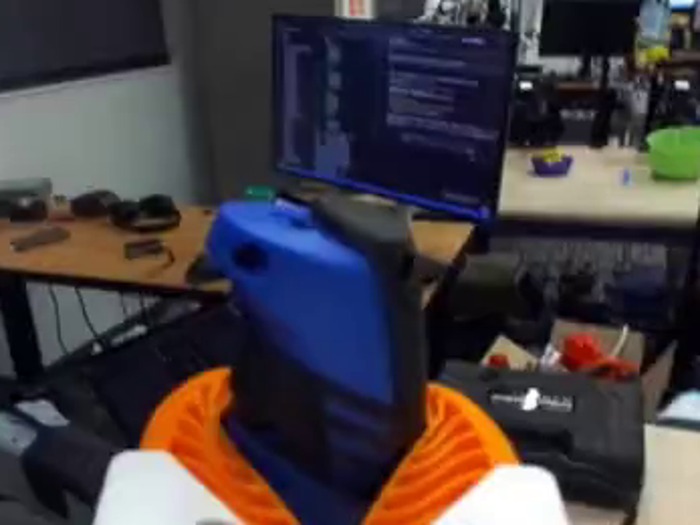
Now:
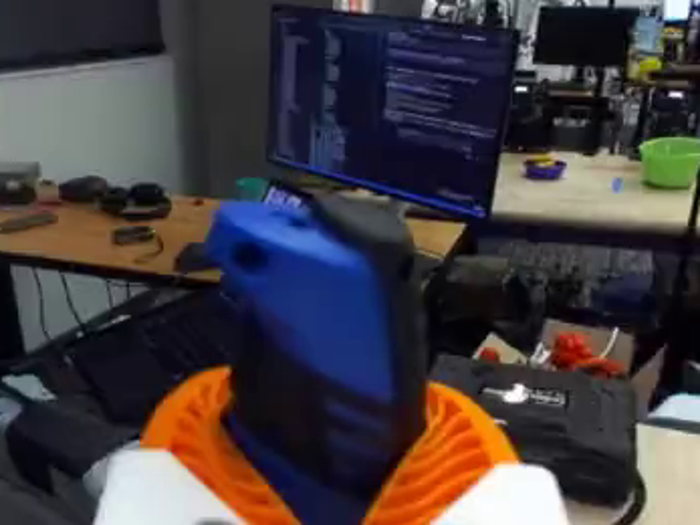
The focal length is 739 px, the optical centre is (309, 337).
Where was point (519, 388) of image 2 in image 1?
[530, 394]
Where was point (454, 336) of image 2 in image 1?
[461, 340]
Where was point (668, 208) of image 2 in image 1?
[678, 201]
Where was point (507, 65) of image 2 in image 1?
[507, 67]
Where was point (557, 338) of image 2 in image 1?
[566, 339]
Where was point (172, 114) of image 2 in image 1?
[179, 123]
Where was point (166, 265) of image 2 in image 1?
[177, 277]
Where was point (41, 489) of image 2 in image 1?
[57, 513]
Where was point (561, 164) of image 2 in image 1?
[568, 159]
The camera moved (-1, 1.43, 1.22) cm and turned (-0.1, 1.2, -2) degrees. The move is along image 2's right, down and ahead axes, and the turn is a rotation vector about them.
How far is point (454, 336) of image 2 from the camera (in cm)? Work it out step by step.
Same point in image 1: (461, 340)
Lens distortion: small
With the camera's turn undone = (461, 340) rotated by (0.1, -1.2, 2) degrees = (445, 344)
Shift in x = 445 - 454 = -9 px, too small to triangulate
Depth ≈ 266.4 cm
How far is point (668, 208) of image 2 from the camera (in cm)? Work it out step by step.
Same point in image 1: (678, 201)
Lens distortion: small
With the camera's turn undone = (678, 201) rotated by (0.1, -1.2, 2) degrees = (663, 214)
Shift in y = 214 - 208 = 6 px, too small to triangulate
Depth ≈ 221.5 cm
